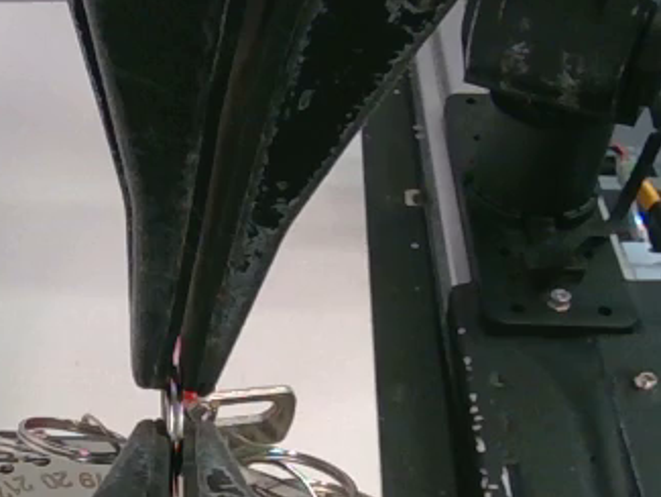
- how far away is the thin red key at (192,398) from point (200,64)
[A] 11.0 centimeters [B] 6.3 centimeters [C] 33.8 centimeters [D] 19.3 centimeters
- B
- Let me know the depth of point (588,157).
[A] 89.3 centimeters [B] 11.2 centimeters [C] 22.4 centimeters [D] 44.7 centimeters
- D
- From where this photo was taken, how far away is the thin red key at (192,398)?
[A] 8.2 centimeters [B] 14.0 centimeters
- B
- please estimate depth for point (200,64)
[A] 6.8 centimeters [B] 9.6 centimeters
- B
